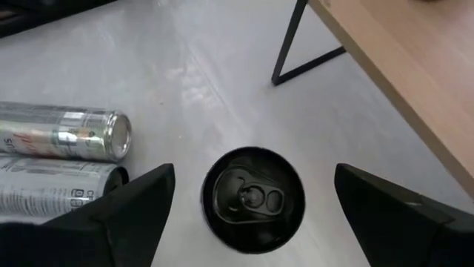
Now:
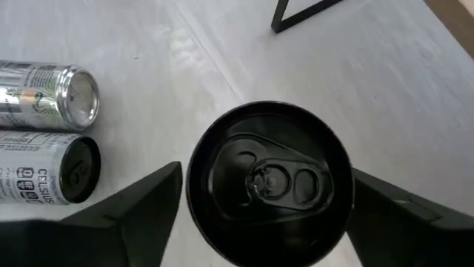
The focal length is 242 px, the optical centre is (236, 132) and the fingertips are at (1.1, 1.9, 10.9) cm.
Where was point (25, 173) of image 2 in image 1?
[77, 193]
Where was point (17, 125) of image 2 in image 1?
[71, 156]
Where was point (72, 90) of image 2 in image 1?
[114, 129]
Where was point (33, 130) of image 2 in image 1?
[82, 160]
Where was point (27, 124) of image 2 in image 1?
[77, 155]
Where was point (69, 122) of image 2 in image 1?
[109, 154]
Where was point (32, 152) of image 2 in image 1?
[83, 177]
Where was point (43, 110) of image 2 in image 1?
[92, 144]
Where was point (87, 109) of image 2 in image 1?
[122, 144]
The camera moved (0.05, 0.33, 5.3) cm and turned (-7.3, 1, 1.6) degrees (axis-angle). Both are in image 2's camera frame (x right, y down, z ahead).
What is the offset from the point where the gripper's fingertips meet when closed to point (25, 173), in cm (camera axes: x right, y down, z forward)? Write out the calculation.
In image 1: (77, 193)
Lens distortion: small
With the camera's turn undone = (77, 193) rotated by (7.3, -1, -1.6) degrees = (76, 166)
Shift in x = 76 - 25 = 51 px
Pixels from centre = 76 - 236 = -160 px
Depth = (focal length * move right - pixels from centre * move ahead) / shift = (242 * 0.05 - (-160) * 5.3) / 51 = (12.1 - (-848)) / 51 = 860.1 / 51 = 16.9 cm
Right of the camera ≈ -15.0 cm
Down from the camera ≈ 2.9 cm
Offset = (right, down, depth) - fingertips = (-15.0, 2.9, 16.9) - (1.1, 1.9, 10.9) = (-16.1, 1.0, 6.0) cm
Between the fingers? no
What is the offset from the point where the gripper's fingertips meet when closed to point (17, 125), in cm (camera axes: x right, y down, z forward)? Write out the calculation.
In image 1: (71, 156)
Lens distortion: small
With the camera's turn undone = (71, 156) rotated by (7.3, -1, -1.6) degrees = (66, 130)
Shift in x = 66 - 17 = 49 px
Pixels from centre = 66 - 236 = -170 px
Depth = (focal length * move right - pixels from centre * move ahead) / shift = (242 * 0.05 - (-170) * 5.3) / 49 = (12.1 - (-901)) / 49 = 913.1 / 49 = 18.6 cm
Right of the camera ≈ -17.1 cm
Down from the camera ≈ -0.5 cm
Offset = (right, down, depth) - fingertips = (-17.1, -0.5, 18.6) - (1.1, 1.9, 10.9) = (-18.2, -2.4, 7.7) cm
Between the fingers? no
